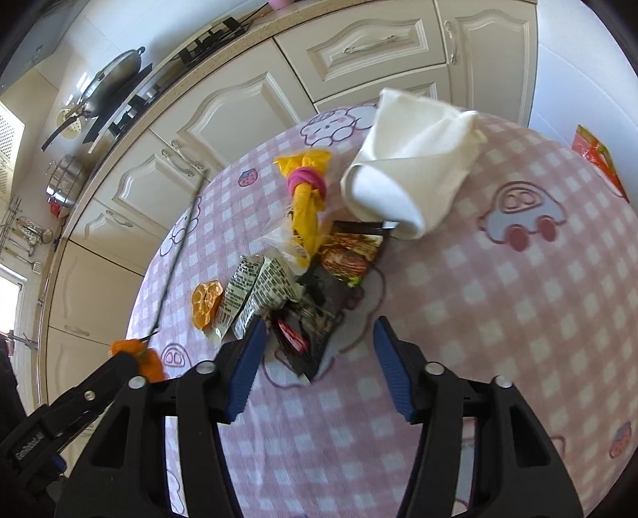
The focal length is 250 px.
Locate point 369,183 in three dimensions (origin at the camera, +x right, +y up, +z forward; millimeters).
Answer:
(24, 37, 114)

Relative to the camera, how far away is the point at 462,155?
0.365 ft

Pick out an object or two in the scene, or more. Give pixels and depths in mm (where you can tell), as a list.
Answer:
- pink checked tablecloth (499, 319): 99 mm
- white paper bag (411, 167): 109 mm
- wok (108, 88)
- pink tie (306, 177)
- orange packet (598, 159)

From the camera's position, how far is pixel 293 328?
130 mm

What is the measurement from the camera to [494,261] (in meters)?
0.11

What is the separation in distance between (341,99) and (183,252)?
55.3 centimetres

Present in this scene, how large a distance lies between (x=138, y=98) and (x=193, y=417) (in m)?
0.83

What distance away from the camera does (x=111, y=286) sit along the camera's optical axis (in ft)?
2.92

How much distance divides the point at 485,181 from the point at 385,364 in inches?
5.02

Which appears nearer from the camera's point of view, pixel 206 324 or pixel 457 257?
pixel 457 257

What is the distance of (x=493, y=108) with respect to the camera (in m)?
0.55

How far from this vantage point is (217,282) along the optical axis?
6.84 inches

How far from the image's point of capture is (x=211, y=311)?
0.16 metres

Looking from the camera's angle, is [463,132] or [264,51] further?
[264,51]

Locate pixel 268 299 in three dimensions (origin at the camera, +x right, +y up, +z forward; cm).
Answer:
(-2.8, -2.2, 12.8)

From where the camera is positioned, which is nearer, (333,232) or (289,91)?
(333,232)

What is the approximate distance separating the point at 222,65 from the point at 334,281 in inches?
22.32

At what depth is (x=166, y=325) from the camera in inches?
7.74
